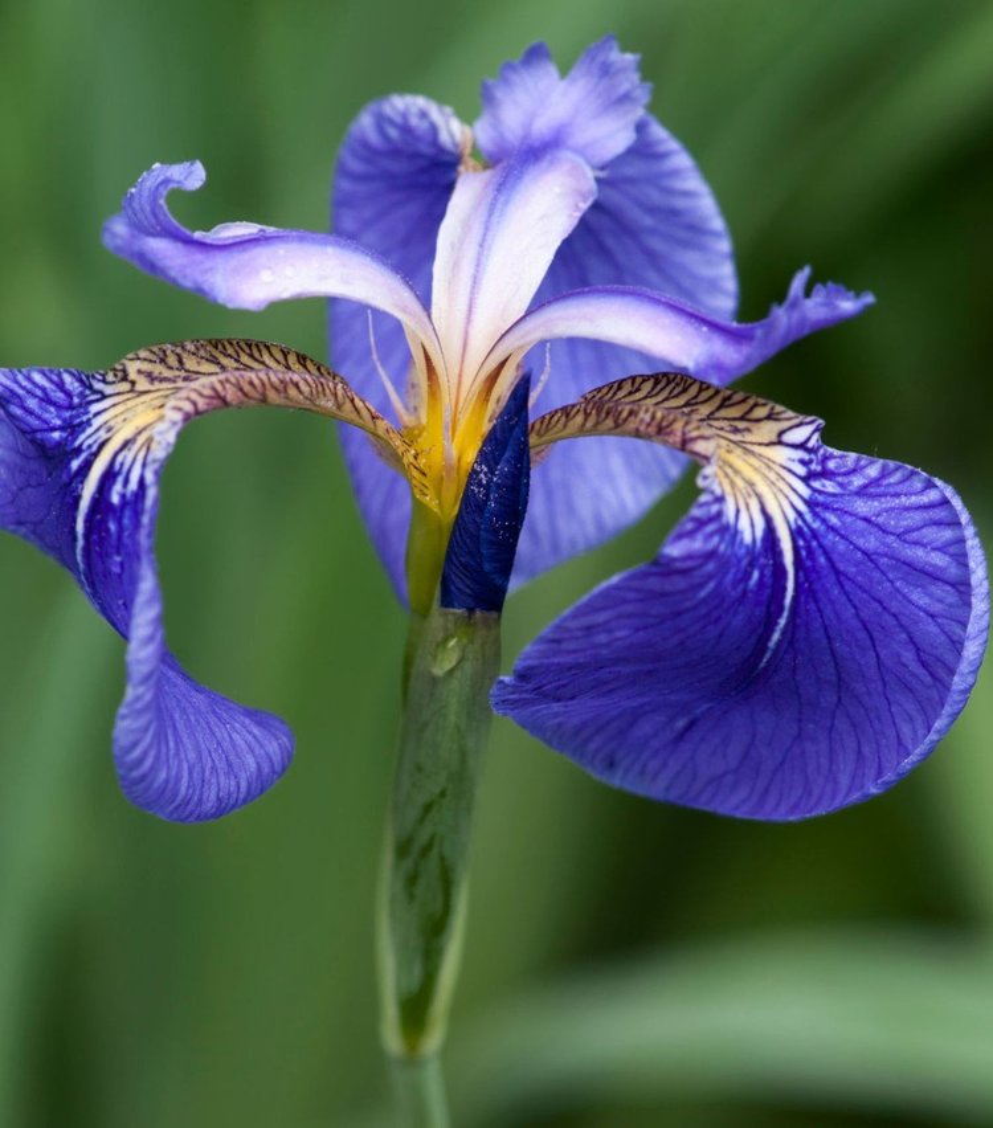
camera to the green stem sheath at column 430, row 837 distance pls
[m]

0.207 meters

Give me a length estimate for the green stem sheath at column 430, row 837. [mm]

43 millimeters

